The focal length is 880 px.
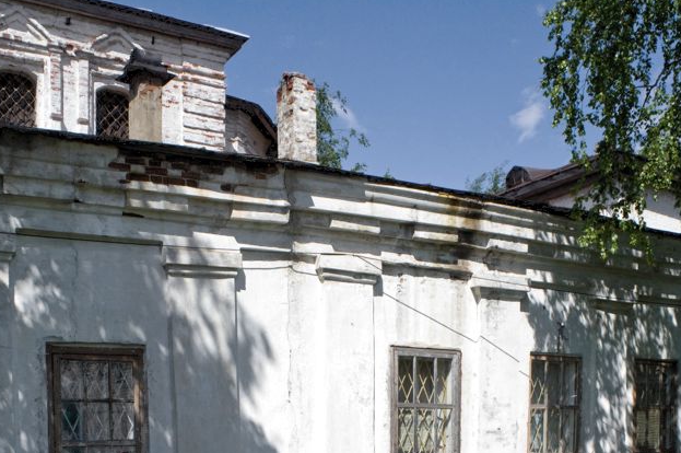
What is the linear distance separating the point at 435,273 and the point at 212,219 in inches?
98.6

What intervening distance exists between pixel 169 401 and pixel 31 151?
88.8 inches

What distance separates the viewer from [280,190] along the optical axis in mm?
7814

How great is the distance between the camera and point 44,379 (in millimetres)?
6587

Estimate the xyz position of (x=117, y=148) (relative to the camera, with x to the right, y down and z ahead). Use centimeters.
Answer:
(-178, -62, 698)

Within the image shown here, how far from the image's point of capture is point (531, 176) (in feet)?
69.8

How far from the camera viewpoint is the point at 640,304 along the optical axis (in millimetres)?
10804

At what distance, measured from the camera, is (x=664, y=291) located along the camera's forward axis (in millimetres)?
11138

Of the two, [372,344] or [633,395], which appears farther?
[633,395]

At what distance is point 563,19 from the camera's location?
976cm

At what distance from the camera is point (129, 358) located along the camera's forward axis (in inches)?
277

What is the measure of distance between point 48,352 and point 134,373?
2.36 feet

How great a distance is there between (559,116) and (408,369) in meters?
3.33

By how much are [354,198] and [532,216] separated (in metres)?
2.29

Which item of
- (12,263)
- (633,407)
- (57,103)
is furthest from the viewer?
(57,103)

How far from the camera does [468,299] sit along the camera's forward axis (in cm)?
906

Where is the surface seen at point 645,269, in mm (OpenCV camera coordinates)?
(3695, 522, 10757)

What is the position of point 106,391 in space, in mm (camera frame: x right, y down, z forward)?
(-1840, 1293, 6907)

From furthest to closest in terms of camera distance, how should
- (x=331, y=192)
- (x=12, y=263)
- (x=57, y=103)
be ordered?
(x=57, y=103)
(x=331, y=192)
(x=12, y=263)

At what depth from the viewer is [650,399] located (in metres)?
11.0

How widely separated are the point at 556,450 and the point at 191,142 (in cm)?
1083

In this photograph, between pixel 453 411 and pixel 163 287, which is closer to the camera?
pixel 163 287

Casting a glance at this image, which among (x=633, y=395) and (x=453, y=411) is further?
(x=633, y=395)
